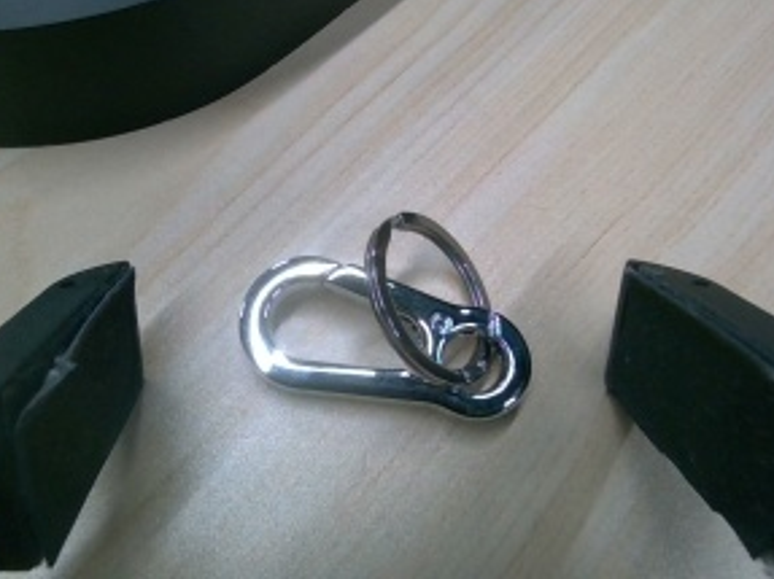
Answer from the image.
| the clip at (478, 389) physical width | 4.7 cm. |
